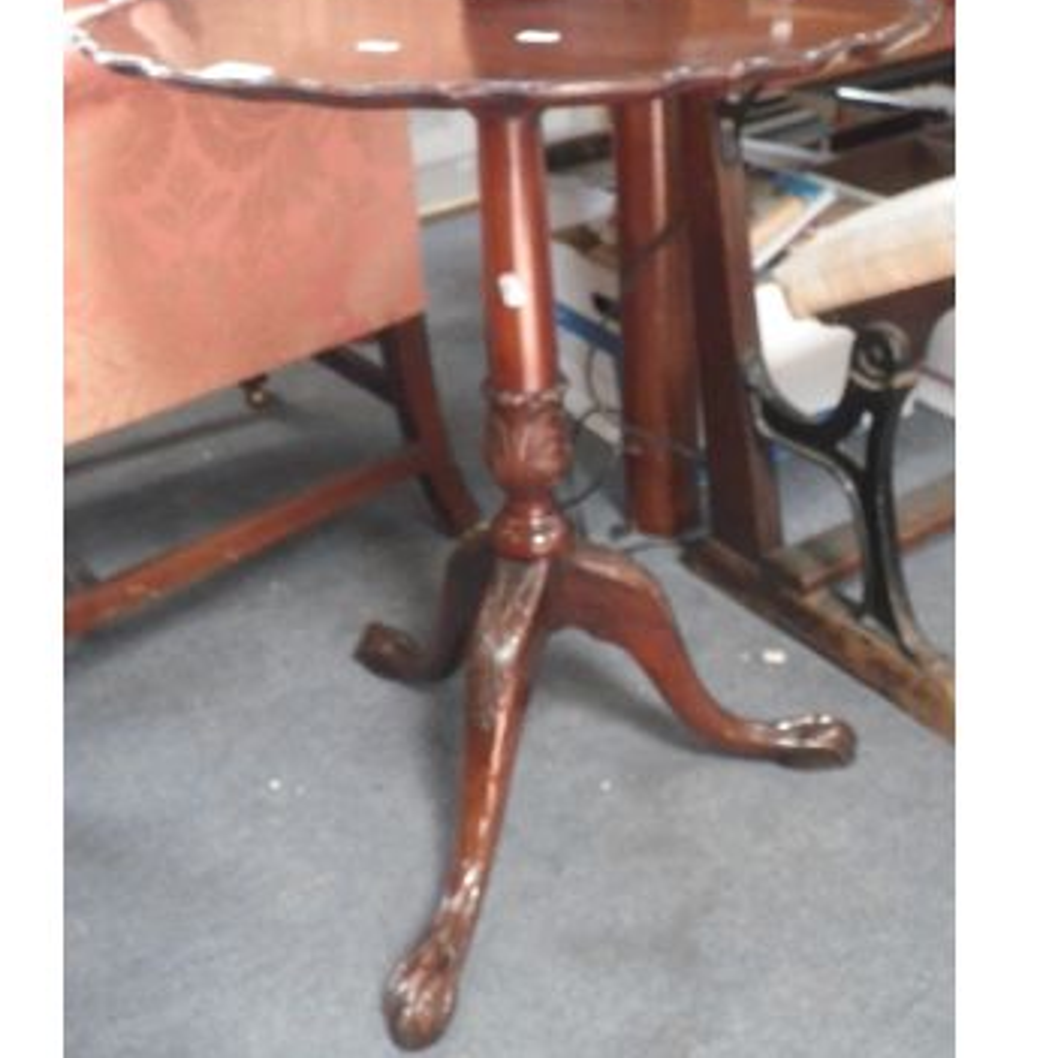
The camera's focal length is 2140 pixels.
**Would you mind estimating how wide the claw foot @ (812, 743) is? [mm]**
42mm.

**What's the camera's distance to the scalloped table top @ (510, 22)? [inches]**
58.9in.

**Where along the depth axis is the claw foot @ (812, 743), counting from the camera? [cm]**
174.6cm.

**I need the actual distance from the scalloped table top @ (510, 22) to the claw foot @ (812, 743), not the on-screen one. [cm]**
64.0cm.

